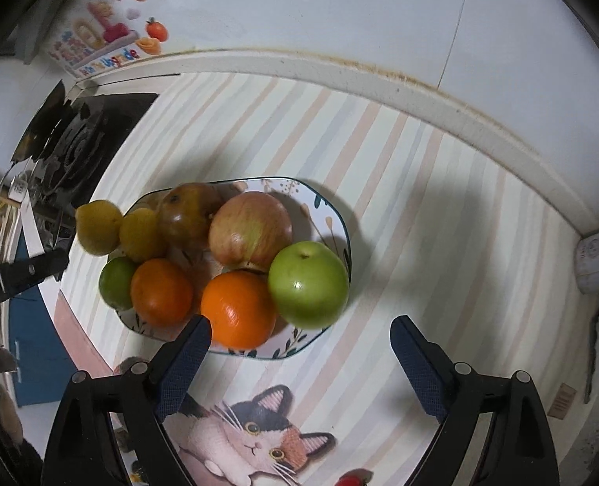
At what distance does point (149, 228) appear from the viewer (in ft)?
0.656

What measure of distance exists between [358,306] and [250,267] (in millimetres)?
100

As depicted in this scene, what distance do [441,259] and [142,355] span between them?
0.348 meters

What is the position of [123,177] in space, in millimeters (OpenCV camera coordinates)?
(-276, -106, 296)

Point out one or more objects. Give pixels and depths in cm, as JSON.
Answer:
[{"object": "green apple", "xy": [308, 285], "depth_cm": 14.5}]

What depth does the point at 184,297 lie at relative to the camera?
19.4cm

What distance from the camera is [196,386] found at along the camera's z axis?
20.7 centimetres

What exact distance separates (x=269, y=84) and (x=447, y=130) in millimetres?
242

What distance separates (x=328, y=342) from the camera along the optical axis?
201 mm

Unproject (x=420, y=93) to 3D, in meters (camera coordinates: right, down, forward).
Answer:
(0.132, -0.166, 0.203)

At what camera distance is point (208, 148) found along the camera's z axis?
0.274 meters

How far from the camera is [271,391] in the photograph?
19.7 centimetres

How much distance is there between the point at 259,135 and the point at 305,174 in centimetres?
8.1

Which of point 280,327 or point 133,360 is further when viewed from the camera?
point 133,360

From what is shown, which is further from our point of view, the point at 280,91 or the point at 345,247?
the point at 280,91

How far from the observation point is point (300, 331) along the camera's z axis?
0.187m

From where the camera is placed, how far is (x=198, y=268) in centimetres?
22.9

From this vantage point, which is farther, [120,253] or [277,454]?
[120,253]
